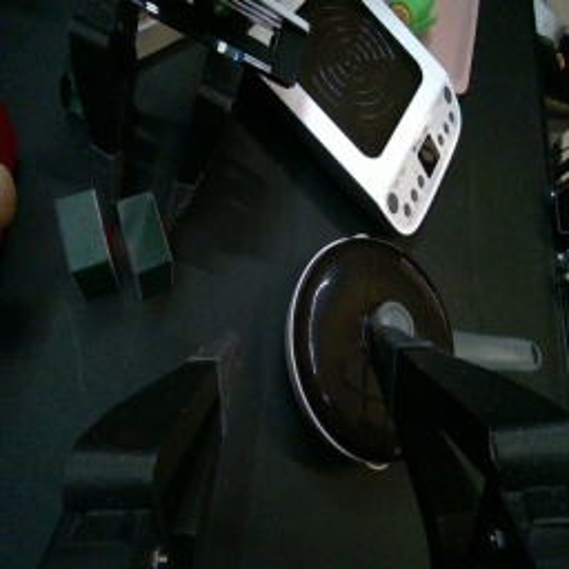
Comparing the point at x=265, y=261 and the lidded black pan seen at x=334, y=343, the more distant object is the point at x=265, y=261.
From the lens, the point at x=23, y=174 is about 0.21 meters away.
Relative to the camera, the point at x=296, y=521 sits at a depth of 0.21 meters.
Along the optical axis, the point at x=134, y=152 is offset behind the point at x=18, y=338 by 0.05 meters.
The point at x=327, y=527 is at a depth of 0.22 meters.
